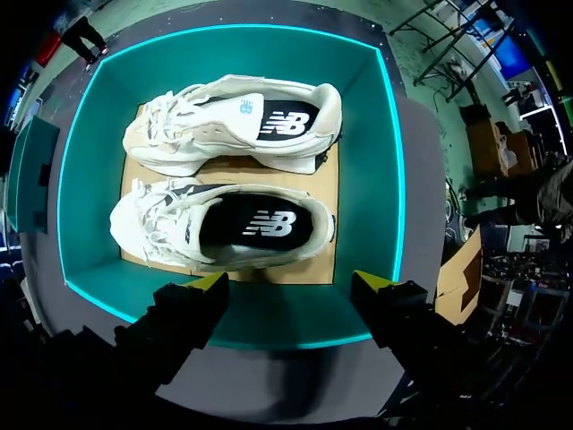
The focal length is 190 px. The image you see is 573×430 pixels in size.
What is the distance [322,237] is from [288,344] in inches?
3.57

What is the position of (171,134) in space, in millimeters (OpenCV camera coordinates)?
(-120, -72, 155)

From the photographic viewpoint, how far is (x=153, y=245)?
0.147 m

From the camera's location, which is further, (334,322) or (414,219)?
(414,219)

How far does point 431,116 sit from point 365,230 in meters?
0.377

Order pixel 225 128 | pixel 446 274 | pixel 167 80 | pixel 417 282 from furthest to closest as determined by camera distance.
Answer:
pixel 446 274 → pixel 417 282 → pixel 167 80 → pixel 225 128

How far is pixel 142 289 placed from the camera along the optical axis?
0.154 metres

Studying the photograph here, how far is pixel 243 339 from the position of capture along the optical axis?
0.392ft

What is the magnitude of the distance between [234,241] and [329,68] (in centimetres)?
24.3

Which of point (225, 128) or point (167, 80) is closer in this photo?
point (225, 128)

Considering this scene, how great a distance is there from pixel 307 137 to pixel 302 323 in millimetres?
174

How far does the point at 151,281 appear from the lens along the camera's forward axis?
181 millimetres

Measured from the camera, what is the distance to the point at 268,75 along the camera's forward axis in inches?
8.28

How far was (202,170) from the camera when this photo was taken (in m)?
0.246

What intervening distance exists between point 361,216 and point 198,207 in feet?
0.541

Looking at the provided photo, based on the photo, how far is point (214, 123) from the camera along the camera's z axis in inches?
5.29

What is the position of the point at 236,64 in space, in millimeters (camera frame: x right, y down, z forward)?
(-68, -178, 183)

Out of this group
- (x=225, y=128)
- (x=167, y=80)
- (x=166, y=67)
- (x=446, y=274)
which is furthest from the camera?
(x=446, y=274)

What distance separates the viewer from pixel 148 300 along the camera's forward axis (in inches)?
5.42

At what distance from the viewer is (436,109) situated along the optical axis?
1313 millimetres

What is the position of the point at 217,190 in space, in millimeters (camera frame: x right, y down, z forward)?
(-61, -13, 150)

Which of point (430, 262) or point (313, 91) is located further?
point (430, 262)

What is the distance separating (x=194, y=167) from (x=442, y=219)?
0.470m
